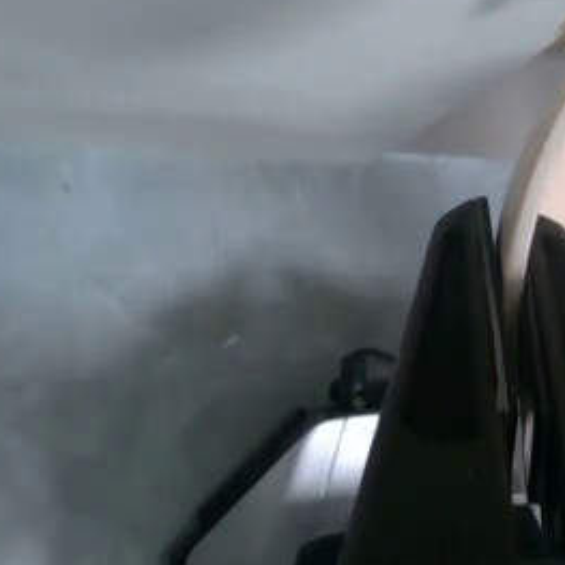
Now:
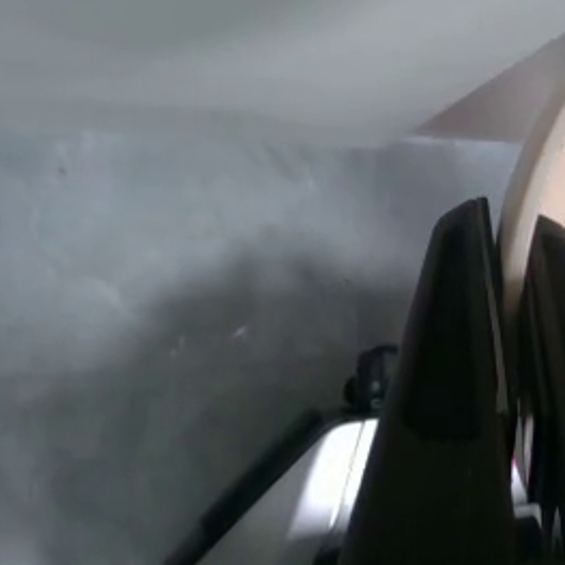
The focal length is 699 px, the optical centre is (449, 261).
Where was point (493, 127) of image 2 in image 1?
[473, 144]
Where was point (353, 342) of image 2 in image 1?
[339, 347]
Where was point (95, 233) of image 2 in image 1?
[97, 246]
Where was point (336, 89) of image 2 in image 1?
[318, 114]
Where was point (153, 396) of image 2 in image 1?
[151, 399]
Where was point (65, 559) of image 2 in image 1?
[67, 554]
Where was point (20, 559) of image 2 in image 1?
[24, 554]
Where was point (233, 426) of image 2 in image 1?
[226, 428]
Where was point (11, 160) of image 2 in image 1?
[19, 178]
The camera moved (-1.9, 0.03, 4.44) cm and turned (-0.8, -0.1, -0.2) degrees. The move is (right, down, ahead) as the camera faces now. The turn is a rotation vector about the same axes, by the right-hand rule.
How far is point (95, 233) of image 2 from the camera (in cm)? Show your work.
Same point in image 1: (97, 246)
Lens distortion: small
With the camera's turn undone = (97, 246) rotated by (0.8, 0.1, 0.2) degrees = (98, 235)
Disparity in x = 98 - 95 = 3 px, too small to triangulate
Estimated depth: about 66.0 cm
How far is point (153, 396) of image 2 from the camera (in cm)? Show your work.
Same point in image 1: (151, 399)
Lens distortion: small
With the camera's turn undone = (151, 399) rotated by (0.8, 0.1, 0.2) degrees = (153, 388)
Disparity in y = 388 - 396 = -8 px, too small to triangulate
Estimated depth: about 69.3 cm
